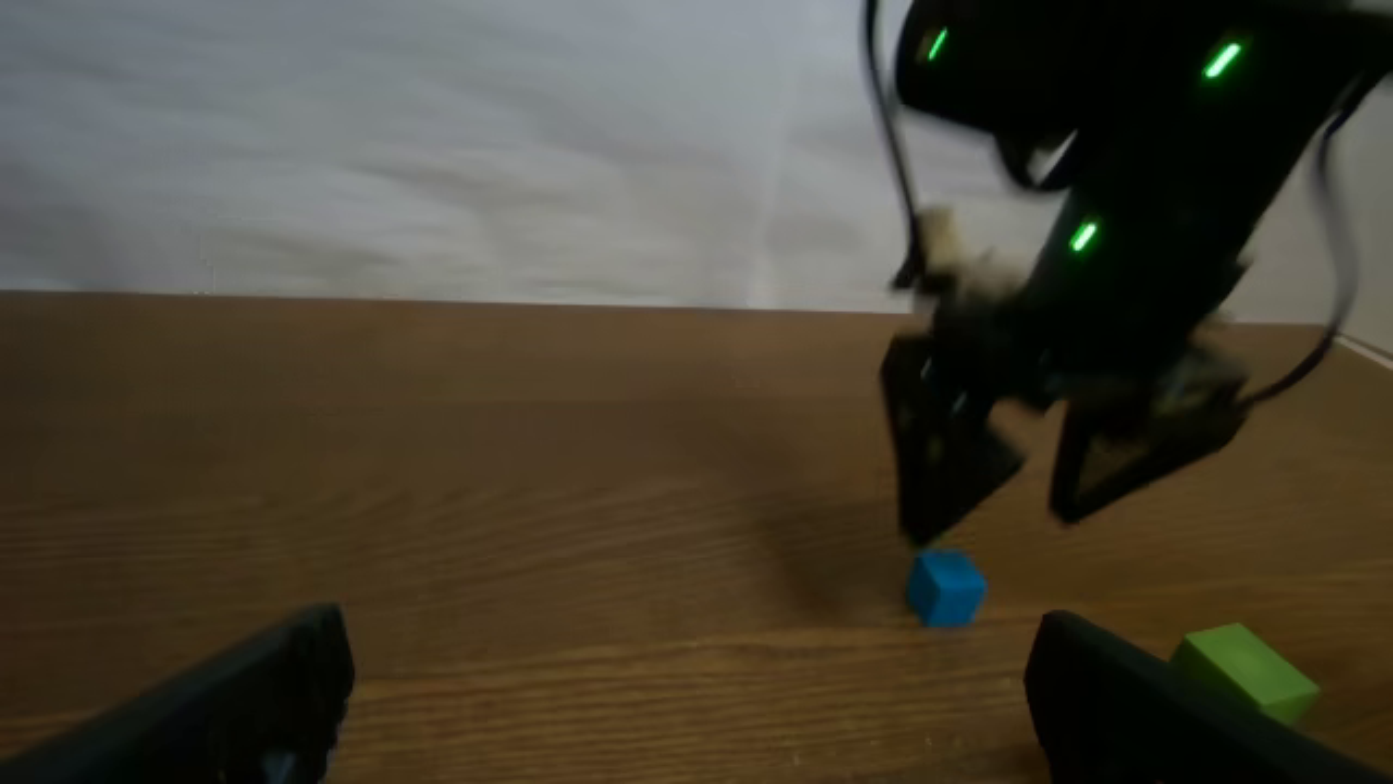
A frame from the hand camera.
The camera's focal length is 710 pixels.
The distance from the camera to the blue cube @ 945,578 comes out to 14 in.
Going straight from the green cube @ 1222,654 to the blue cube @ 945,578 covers 4 in.
